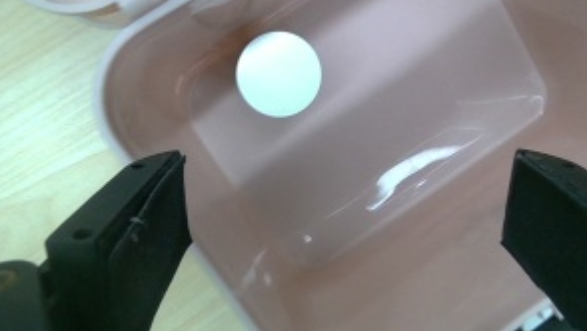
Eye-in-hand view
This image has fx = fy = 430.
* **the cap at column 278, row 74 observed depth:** 20.2 centimetres
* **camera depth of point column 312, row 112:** 26.2 centimetres
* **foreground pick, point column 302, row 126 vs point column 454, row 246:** Point column 454, row 246
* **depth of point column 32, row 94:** 24.1 centimetres
